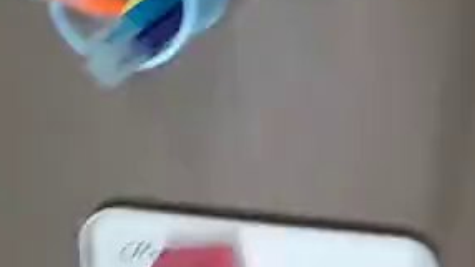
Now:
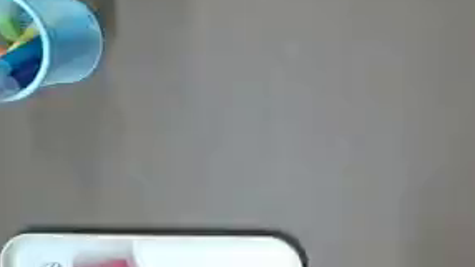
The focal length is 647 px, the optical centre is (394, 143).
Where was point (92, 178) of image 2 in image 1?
[198, 152]
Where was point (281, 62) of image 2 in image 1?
[447, 39]
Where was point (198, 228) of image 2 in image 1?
[319, 218]
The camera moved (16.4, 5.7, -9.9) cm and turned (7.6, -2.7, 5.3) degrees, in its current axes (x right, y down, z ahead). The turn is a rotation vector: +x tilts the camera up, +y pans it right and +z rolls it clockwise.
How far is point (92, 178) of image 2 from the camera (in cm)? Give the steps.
In image 1: (198, 152)
Lens distortion: small
Without the rotation = (198, 152) rotated by (-7.6, 2.7, -5.3) degrees = (234, 254)
Disparity in x = 234 − 92 = 142 px
Pixels from centre = 234 − 394 = -160 px
Depth = (focal length × move right − pixels from centre × move ahead) / disparity = (647 × 16.4 − (-160) × (-9.9)) / 142 = (10610.8 − 1584) / 142 = 9026.8 / 142 = 63.6 cm
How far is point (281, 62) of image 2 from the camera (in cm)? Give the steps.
In image 1: (447, 39)
Lens distortion: small
Without the rotation = (447, 39) rotated by (-7.6, 2.7, -5.3) degrees = (471, 120)
Disparity in x = 471 − 281 = 190 px
Pixels from centre = 471 − 394 = 77 px
Depth = (focal length × move right − pixels from centre × move ahead) / disparity = (647 × 16.4 − 77 × (-9.9)) / 190 = (10610.8 − (-762.3)) / 190 = 11373.1 / 190 = 59.9 cm
